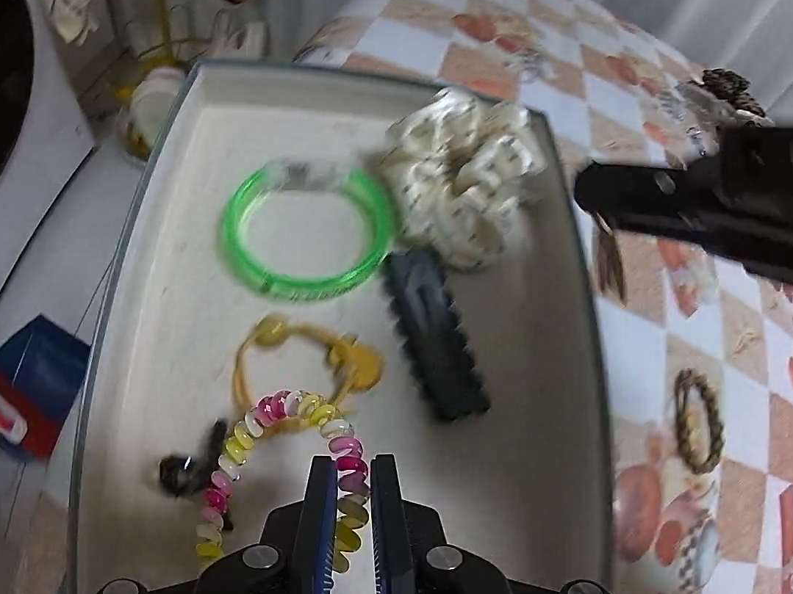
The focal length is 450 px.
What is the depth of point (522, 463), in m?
0.195
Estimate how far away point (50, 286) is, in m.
0.769
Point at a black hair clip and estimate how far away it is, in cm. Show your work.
Position in the image: (435, 340)
Opposite edges: (403, 250), (461, 418)
Apparent size = √((461 - 403)² + (418 - 250)²) = 178 px
Real size ≈ 8.2 cm
Depth = focal length · real size / apparent size = 450 · 8.2 / 178 = 20.7 cm
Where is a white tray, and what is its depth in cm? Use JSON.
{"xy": [578, 410], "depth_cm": 19.1}
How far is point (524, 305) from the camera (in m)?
0.222
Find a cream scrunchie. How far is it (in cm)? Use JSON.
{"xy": [461, 175], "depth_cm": 21.3}
